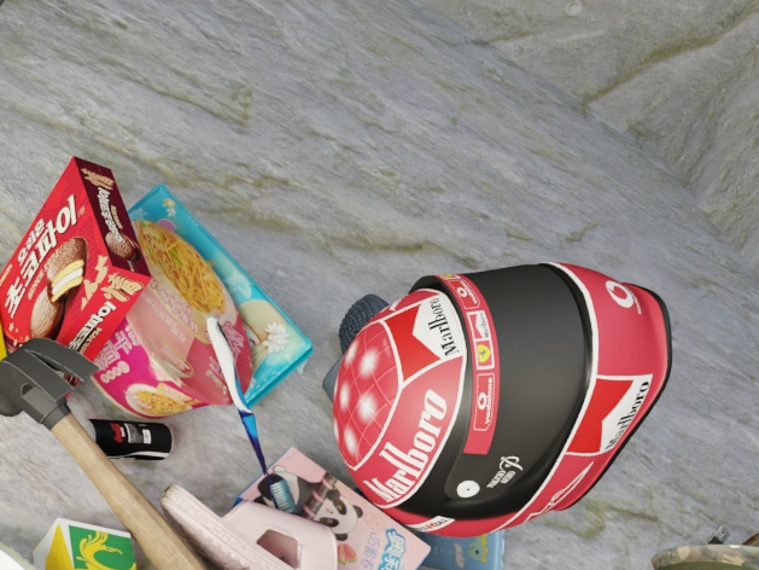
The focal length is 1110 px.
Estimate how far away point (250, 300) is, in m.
1.066
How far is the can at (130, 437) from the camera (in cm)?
90.2
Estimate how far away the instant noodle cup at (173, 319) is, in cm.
96.1
